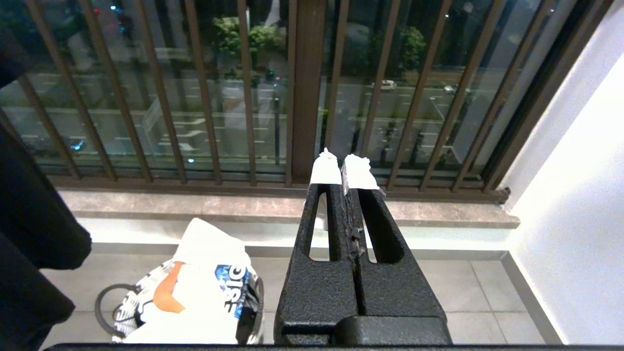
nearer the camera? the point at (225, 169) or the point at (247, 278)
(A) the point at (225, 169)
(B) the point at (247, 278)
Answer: (B)
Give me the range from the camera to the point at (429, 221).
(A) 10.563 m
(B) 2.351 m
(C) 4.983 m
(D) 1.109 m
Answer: (D)
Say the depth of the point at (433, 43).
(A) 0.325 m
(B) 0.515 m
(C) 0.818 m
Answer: (C)
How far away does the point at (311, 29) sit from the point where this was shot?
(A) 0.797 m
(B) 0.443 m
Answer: (A)
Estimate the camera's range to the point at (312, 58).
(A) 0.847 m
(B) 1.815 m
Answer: (A)
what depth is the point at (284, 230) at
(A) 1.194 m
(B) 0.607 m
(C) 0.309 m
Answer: (A)
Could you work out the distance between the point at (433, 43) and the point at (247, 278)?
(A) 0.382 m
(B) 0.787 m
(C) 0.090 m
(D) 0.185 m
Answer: (B)
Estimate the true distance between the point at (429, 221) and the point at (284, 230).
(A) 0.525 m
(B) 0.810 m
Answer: (A)
